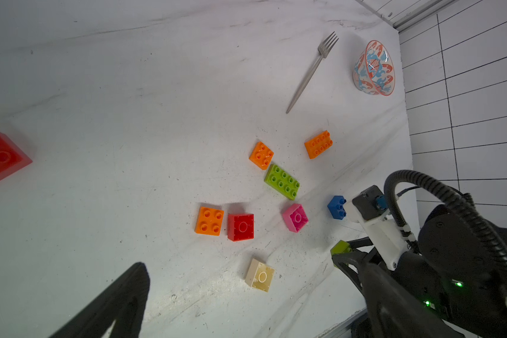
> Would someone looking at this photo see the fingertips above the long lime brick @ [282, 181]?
No.
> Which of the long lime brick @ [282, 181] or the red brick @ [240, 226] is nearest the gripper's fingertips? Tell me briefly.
The answer is the red brick.
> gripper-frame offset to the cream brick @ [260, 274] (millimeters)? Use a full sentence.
The cream brick @ [260, 274] is 4 millimeters to the right, 177 millimeters down and 124 millimeters forward.
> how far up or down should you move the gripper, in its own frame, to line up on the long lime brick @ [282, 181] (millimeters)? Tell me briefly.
The gripper should go 92 millimeters down.
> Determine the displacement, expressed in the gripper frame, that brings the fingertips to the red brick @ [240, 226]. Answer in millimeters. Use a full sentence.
Go 23 millimeters to the left, 118 millimeters down and 150 millimeters forward.
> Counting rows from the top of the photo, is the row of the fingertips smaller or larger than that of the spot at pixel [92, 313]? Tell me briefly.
The row number is smaller for the fingertips.
